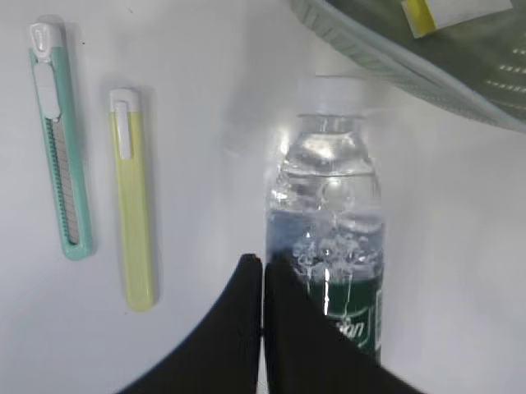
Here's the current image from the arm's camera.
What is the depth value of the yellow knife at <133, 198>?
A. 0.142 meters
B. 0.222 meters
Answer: B
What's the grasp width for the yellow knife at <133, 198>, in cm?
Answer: 1.5 centimeters.
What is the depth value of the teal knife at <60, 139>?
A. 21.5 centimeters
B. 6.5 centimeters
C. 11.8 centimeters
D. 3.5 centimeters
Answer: A
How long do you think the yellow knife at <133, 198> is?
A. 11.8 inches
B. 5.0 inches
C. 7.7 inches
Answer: B
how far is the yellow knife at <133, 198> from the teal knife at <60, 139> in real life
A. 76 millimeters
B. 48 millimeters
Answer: B
